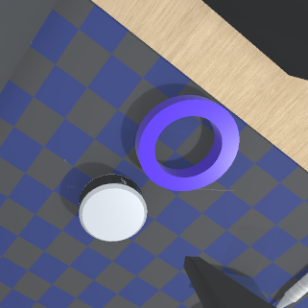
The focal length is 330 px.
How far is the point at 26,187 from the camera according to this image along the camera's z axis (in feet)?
1.347

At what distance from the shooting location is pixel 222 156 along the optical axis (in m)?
0.424

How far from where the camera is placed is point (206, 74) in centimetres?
139.4

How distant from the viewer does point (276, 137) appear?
61.50 inches

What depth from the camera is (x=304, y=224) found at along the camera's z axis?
517mm

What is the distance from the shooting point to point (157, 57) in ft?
1.272

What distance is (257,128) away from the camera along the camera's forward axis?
152.7 centimetres

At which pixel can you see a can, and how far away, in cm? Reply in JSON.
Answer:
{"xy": [111, 207], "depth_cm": 40.8}
